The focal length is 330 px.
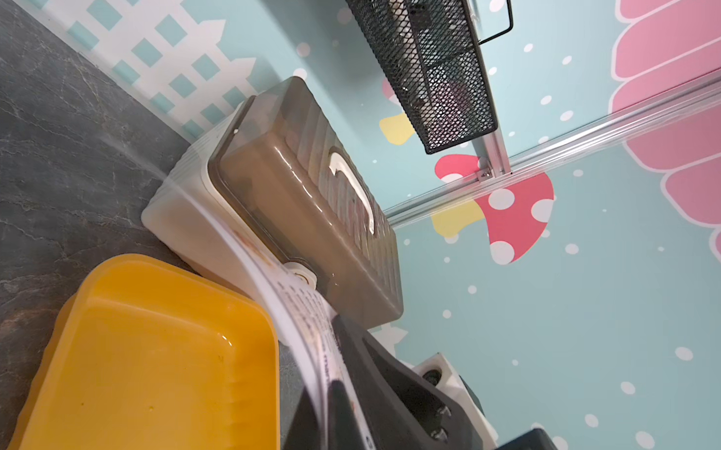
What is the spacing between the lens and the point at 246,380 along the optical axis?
420 millimetres

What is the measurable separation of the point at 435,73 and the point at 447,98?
0.113 feet

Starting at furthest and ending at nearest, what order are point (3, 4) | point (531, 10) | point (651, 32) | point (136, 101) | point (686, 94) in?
point (686, 94), point (651, 32), point (531, 10), point (136, 101), point (3, 4)

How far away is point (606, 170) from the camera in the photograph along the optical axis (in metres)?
0.645

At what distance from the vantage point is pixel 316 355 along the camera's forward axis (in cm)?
9.7

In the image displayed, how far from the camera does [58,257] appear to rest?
11.15 inches

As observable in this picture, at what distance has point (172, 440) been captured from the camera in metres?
0.329

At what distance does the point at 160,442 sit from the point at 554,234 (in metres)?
0.662

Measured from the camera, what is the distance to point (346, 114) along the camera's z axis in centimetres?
57.1

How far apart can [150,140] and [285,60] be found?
0.732 feet

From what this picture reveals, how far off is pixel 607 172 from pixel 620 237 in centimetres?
12.0

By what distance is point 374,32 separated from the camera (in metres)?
0.294

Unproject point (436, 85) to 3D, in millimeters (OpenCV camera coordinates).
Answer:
(76, -134, 345)

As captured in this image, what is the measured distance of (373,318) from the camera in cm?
48.3

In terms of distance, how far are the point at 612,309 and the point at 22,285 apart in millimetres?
743

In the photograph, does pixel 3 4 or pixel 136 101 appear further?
pixel 136 101

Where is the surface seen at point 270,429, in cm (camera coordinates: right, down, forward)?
(-11.0, 22.7, 39.0)

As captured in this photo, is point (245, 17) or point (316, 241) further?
point (245, 17)

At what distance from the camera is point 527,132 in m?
0.658

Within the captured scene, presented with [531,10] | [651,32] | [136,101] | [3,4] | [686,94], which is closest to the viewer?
[3,4]

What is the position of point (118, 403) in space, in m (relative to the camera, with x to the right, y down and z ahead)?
(-0.230, 0.159, 0.292)

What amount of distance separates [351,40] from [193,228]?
1.087ft

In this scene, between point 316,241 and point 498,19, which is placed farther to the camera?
point 498,19
